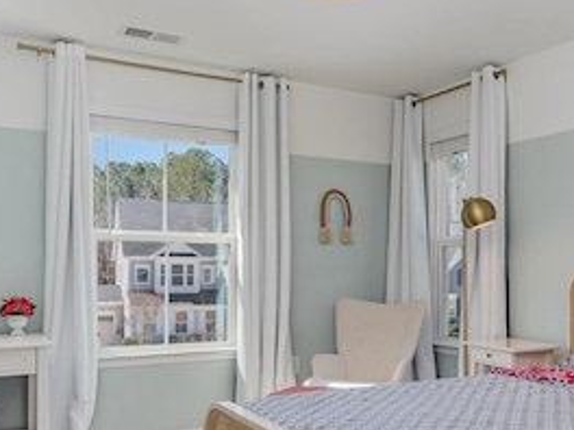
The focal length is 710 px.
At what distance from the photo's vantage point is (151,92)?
4.64m

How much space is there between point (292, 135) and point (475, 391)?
2603mm

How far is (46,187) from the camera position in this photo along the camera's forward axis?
4.31 m

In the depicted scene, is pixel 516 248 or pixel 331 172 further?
pixel 331 172

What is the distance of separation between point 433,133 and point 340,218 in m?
0.91

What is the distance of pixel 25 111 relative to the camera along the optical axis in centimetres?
435

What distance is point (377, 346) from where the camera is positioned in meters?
4.63

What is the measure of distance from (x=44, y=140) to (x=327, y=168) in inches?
71.8

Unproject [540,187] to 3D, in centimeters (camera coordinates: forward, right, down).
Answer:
(406, 150, -16)

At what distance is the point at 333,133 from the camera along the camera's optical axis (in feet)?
16.9

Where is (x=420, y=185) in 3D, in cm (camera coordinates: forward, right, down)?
(505, 98, -21)

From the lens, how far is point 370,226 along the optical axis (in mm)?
5228

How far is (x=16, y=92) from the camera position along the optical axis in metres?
4.34

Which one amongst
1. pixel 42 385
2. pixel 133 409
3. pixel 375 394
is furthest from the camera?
pixel 133 409

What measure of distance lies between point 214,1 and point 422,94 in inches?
80.5

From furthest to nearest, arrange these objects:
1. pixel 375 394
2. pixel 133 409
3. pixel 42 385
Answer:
1. pixel 133 409
2. pixel 42 385
3. pixel 375 394

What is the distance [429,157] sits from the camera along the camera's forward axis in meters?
5.11

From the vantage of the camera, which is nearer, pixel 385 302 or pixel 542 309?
pixel 542 309

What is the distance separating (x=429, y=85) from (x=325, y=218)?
3.89ft

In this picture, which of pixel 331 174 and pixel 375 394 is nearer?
pixel 375 394

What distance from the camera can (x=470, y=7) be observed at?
11.5ft

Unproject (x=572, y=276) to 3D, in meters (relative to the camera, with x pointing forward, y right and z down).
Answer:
(3.77, 1.60, 0.34)

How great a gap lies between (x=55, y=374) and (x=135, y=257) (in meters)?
0.86
